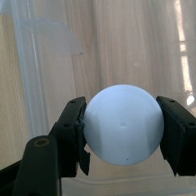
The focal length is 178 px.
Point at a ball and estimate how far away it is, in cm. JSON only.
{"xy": [121, 129], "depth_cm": 8.4}
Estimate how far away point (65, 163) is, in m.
0.074
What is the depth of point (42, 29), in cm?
18.8
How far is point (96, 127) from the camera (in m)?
0.085
